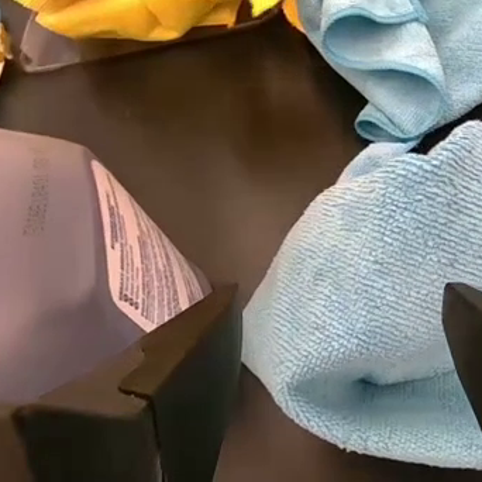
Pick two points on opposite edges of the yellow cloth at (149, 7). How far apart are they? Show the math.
Physical span ≈ 14.6 cm
Opposite edges: (28, 7), (237, 7)
Span in pixels = 237 − 28 = 209 px
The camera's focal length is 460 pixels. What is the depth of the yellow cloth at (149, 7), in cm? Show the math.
Distance from the camera = focal length × physical span ÷ span in pixels = 460 × 14.6 ÷ 209 = 32.1 cm
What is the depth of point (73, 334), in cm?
13.0
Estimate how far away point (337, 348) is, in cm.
15.9
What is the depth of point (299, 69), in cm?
32.5
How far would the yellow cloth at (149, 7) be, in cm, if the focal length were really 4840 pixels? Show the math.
Distance from the camera = focal length × physical span ÷ span in pixels = 4840 × 14.6 ÷ 209 = 338.1 cm
